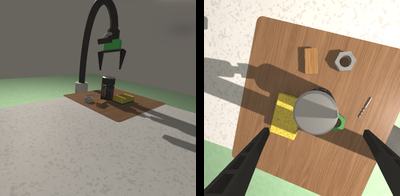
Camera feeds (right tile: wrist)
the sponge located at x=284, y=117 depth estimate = 0.27 m
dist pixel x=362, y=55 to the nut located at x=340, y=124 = 0.16 m
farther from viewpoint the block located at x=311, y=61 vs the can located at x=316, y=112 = the block
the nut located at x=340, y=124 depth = 0.26 m
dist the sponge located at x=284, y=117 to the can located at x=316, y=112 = 0.13 m
